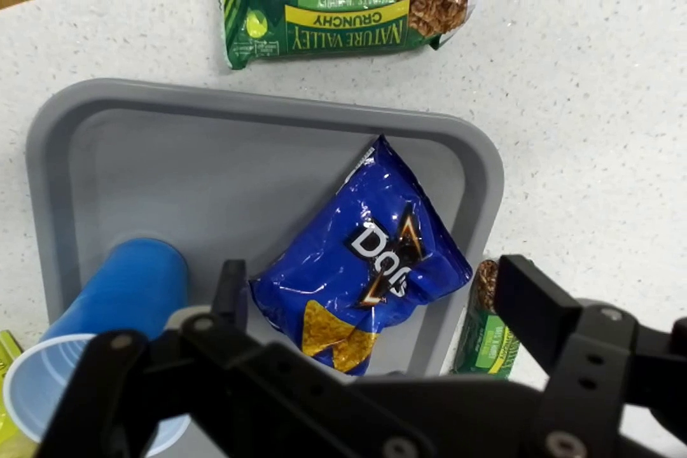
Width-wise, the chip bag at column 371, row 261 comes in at 12.7 cm.
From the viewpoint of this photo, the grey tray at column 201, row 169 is 30.6 cm away.
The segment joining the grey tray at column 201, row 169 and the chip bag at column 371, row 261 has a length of 12.5 cm.
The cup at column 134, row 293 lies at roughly 25.7 cm from the camera.
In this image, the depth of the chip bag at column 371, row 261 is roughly 28.6 cm.
